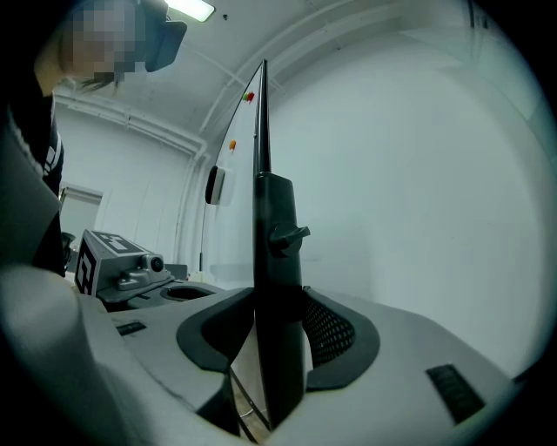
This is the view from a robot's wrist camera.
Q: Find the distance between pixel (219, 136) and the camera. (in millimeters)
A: About 1976 mm.
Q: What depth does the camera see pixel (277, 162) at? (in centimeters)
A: About 106.5 cm.
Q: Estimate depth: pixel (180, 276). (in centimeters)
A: About 126.8 cm.
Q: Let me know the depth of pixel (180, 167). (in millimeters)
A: About 1620 mm.
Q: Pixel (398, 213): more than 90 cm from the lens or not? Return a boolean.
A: False
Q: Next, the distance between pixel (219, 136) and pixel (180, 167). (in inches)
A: About 35.1 in.
